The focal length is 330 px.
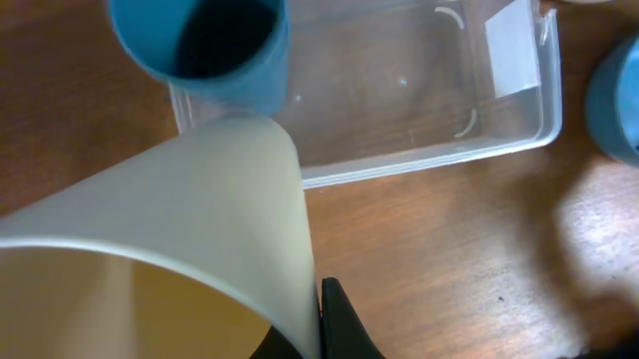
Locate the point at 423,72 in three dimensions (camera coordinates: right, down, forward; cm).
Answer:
(11.7, -12.2, 36.5)

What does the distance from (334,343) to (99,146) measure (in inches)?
16.15

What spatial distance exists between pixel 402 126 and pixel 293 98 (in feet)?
0.422

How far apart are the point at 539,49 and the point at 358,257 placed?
0.884 feet

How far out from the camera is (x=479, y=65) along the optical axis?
360 mm

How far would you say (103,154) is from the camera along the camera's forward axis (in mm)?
371

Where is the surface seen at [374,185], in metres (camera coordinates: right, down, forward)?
(0.062, 0.007, 0.374)

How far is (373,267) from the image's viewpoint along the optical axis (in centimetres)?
37.9

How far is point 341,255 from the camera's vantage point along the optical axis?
14.90 inches

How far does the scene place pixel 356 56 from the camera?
1.196 ft

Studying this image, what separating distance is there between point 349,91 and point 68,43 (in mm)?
324

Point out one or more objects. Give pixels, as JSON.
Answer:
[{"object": "blue cup", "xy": [200, 45]}, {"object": "cream cup", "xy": [200, 219]}]

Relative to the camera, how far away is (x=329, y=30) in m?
0.363

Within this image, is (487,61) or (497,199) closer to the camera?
(487,61)

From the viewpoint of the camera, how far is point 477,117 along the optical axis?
36.8 centimetres

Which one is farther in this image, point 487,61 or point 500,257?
point 500,257

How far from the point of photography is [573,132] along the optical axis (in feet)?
1.213
